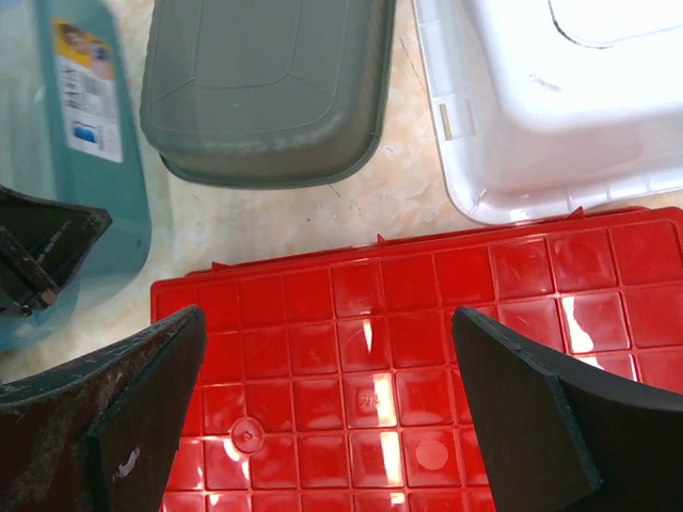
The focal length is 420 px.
1. How far past the fingertips, in the pointing direction, is the grey container at pixel 264,91? [meters] A rough figure will do.
0.28 meters
2. Quick check: fingertips to the grid at pixel 328,405, along the approach axis, how far? [meters] A rough figure will do.
0.03 meters
3. Estimate how far the grey container at pixel 264,91 sits to the left or right of the gripper tips. [meters] A rough figure will do.
0.07 meters left
